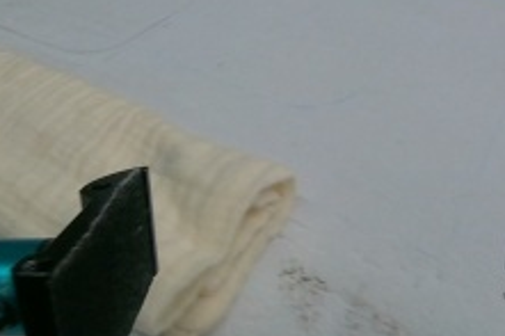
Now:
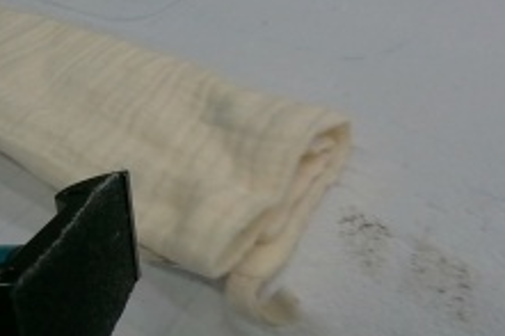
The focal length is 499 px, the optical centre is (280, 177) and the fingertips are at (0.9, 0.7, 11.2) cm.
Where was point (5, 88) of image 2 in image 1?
out of view
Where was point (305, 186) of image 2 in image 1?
[248, 239]
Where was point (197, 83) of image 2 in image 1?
[148, 130]
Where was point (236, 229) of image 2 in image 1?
[178, 287]
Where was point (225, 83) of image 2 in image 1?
[175, 131]
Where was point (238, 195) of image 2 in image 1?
[182, 251]
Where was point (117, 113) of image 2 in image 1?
[67, 158]
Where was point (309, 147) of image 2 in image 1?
[254, 201]
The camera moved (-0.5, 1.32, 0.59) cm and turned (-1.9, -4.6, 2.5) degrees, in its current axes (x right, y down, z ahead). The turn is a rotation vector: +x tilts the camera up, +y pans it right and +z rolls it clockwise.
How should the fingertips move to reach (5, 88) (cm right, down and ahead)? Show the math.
Same point in image 1: out of view, so can't triangulate
Depth ≈ 21.9 cm
Right of the camera ≈ -12.2 cm
Down from the camera ≈ -4.0 cm
From the fingertips = (right, down, depth) - fingertips = (-12.2, -4.0, 21.9) - (0.9, 0.7, 11.2) = (-13.1, -4.7, 10.7) cm
Is that point where the fingertips would close? no
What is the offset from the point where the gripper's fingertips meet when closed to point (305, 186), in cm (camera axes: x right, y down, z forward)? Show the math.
Same point in image 1: (248, 239)
Lens distortion: small
With the camera's turn undone = (248, 239) rotated by (1.9, 4.6, -2.5) degrees = (290, 223)
Parallax in y = 223 - 186 = 37 px
Pixels from centre = 223 - 177 = 46 px
Depth = (focal length × move down - pixels from centre × move ahead) / parallax = (499 × 1.32 - 46 × 0.59) / 37 = (658.68 - 27.14) / 37 = 631.54 / 37 = 17.1 cm
Right of the camera = (x - centre x) × depth / focal length = (305 - 280) × 17.1 / 499 = 0.9 cm
Down from the camera = (y - centre y) × depth / focal length = (186 - 177) × 17.1 / 499 = 0.3 cm
From the fingertips = (right, down, depth) - fingertips = (0.9, 0.3, 17.1) - (0.9, 0.7, 11.2) = (0.0, -0.4, 5.9) cm
Is that point where the fingertips would close? no
